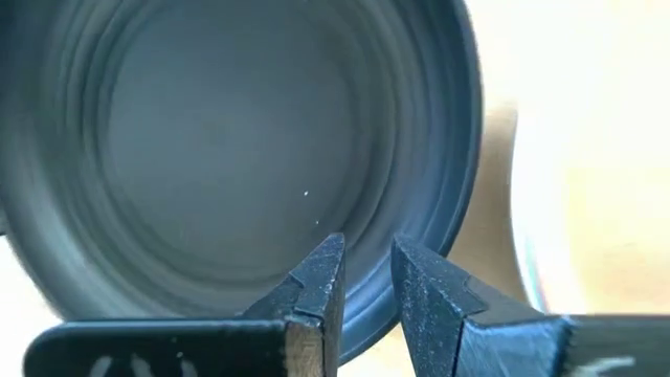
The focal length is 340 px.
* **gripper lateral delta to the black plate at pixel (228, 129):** Left: 6.4 cm.
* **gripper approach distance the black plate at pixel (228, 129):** 6.3 cm.
